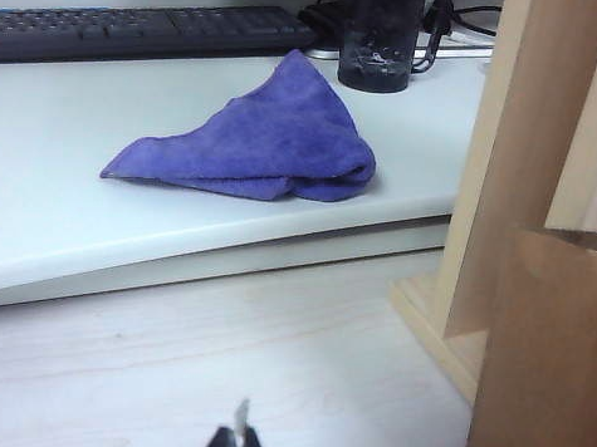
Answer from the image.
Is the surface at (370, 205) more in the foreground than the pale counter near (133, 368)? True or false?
false
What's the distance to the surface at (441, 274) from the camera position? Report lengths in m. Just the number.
0.316
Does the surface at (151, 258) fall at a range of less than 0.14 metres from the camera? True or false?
false
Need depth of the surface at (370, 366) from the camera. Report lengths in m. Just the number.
0.324
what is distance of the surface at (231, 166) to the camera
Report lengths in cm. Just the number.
34.8
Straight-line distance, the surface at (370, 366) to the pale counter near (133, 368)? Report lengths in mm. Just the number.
130
